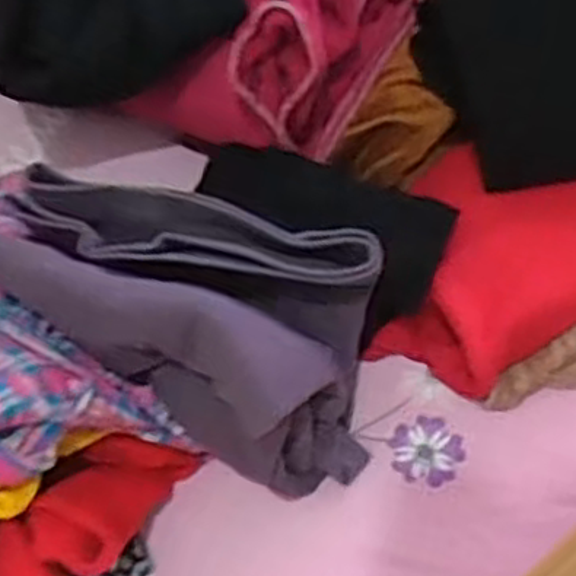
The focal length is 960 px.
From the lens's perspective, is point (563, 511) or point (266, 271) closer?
point (266, 271)

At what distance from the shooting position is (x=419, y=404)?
61.9 centimetres

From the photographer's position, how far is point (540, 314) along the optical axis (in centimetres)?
60.1

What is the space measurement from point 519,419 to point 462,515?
74 millimetres

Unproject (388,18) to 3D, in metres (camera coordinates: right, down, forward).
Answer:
(0.071, -0.190, 0.687)

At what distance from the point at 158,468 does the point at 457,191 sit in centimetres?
25.6

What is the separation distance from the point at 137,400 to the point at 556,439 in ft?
0.876

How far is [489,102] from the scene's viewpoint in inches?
25.91

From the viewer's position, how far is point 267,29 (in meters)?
0.581

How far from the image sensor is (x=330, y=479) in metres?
0.597

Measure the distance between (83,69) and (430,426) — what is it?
31.0 cm

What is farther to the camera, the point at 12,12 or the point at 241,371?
the point at 12,12

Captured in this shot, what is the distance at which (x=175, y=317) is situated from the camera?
509 millimetres

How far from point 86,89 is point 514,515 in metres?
0.373

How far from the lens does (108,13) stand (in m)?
0.600

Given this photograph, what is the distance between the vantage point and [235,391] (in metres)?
0.513

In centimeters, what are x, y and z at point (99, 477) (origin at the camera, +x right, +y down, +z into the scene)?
(-10.7, 10.8, 54.7)

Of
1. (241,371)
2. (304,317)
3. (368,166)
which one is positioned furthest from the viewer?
(368,166)

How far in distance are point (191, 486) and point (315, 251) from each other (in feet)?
0.574

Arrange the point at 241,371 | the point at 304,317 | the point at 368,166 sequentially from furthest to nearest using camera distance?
the point at 368,166 > the point at 304,317 > the point at 241,371

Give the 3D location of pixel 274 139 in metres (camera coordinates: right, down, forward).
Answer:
(-0.008, -0.096, 0.630)

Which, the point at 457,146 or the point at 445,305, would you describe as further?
the point at 457,146

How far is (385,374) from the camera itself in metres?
0.647
